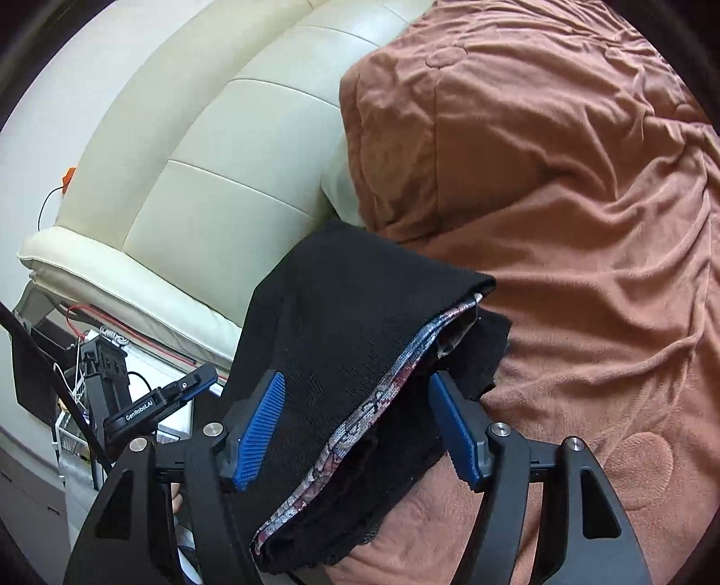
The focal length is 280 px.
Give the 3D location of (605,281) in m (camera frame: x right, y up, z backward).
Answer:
(0.182, 0.023, -0.155)

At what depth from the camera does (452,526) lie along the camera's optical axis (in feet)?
0.532

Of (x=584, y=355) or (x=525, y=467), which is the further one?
(x=584, y=355)

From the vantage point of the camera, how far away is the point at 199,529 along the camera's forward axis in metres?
0.042

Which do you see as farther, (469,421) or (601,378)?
(601,378)

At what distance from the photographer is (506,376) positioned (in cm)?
19.8

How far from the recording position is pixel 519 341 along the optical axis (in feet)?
0.659

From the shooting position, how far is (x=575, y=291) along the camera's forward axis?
0.571 ft

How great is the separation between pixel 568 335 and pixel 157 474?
0.789 feet

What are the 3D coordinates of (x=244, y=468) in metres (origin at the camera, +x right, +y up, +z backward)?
(-0.033, -0.044, -0.068)

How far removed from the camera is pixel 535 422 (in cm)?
16.4

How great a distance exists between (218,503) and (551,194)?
0.306 meters

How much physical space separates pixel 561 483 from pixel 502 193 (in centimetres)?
27.8

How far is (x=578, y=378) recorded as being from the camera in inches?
5.95

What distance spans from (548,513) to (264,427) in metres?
0.099

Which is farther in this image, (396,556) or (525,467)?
(396,556)

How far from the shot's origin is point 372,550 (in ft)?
0.591

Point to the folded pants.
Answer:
(360,315)
